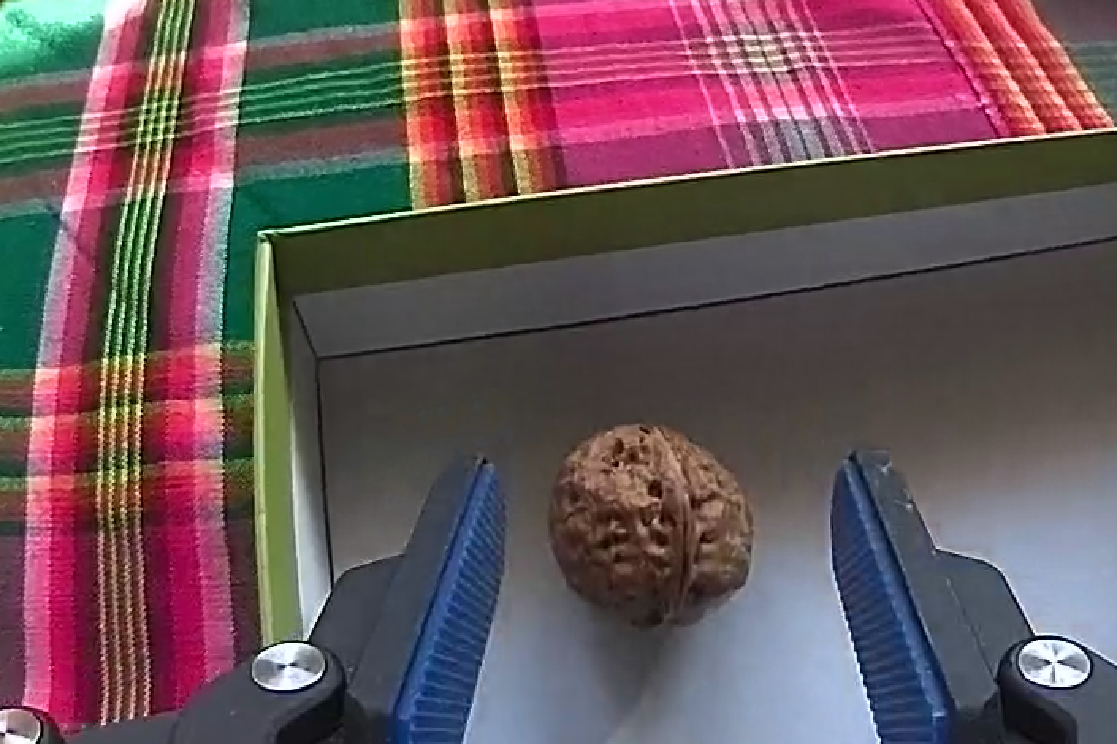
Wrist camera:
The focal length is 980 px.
What's the distance from my viewpoint to the walnut (m)? Leave out the unit. 0.124
Width of the walnut please. [m] Leave out the unit. 0.028
